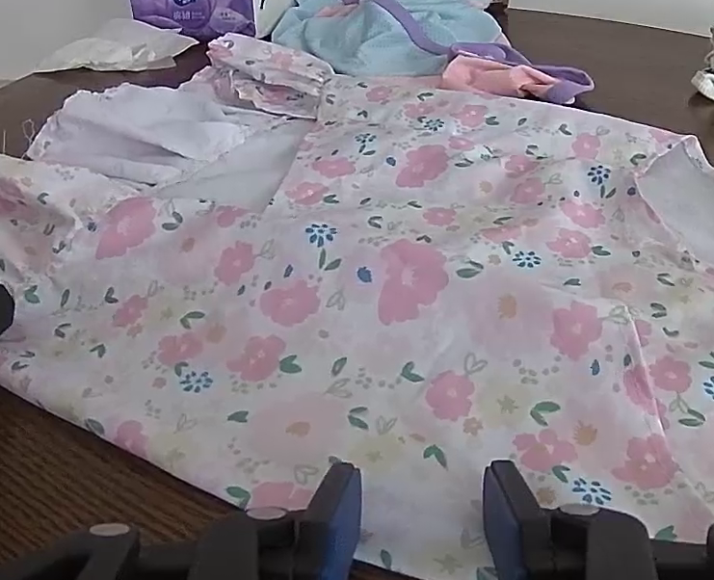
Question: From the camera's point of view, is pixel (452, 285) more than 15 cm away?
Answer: yes

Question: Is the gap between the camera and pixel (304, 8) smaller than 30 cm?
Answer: no

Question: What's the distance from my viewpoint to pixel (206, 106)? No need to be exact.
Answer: 37 cm

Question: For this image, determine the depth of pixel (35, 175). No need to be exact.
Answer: 29 cm

